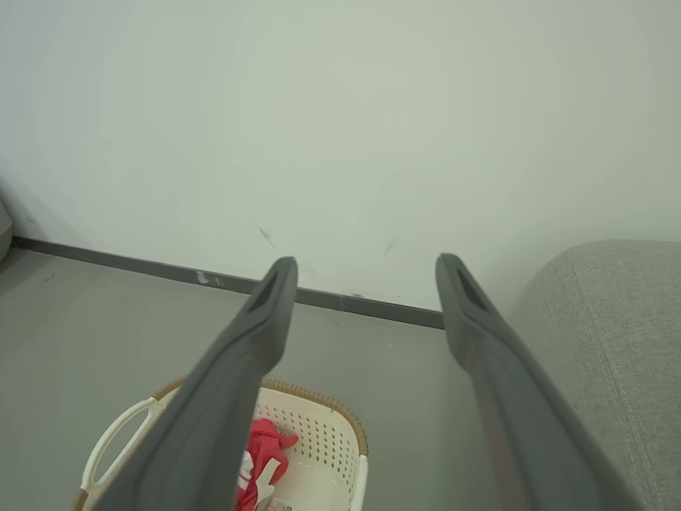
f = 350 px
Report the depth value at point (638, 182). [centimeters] Approximately 42.9 cm.
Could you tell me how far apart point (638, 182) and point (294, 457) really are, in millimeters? Roughly 593 mm.
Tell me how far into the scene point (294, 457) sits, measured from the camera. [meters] Roughly 0.508 m from the viewpoint.
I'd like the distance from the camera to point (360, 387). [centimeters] Somewhere near 61.3 cm.
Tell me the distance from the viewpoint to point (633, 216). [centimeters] 45.5 cm from the camera.
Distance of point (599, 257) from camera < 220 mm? No.
